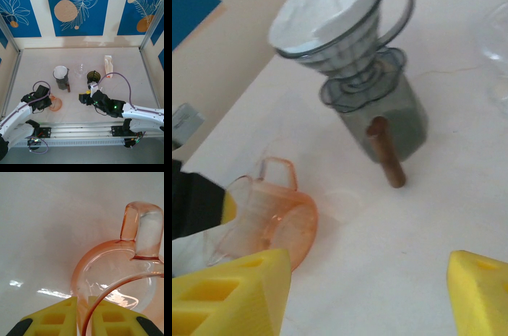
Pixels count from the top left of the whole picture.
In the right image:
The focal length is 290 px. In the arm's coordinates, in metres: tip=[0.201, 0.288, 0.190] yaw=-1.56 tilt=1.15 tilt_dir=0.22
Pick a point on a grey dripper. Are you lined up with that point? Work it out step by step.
Grey dripper: at (345, 40)
Going straight down, the gripper lands at: (459, 327)
Error right in the image ≈ -0.025 m
Error up in the image ≈ 0.171 m
Image right, in the arm's axes = (cos(yaw), sin(yaw)) = (cos(-1.56), sin(-1.56)) = (0.011, -1.000)
Image up, in the arm's axes = (-sin(yaw), cos(yaw)) = (1.000, 0.011)
Move = error right * image right + error up * image up = -0.025 * (0.011, -1.000) + 0.171 * (1.000, 0.011) = (0.171, 0.027) m
New position = tip + move = (0.201, 0.288) + (0.171, 0.027) = (0.372, 0.315) m
Length of the move = sqrt(0.171^2 + 0.027^2) = 0.173 m
Lined up (within 0.02 m)? 0.173 >= 0.02, so no
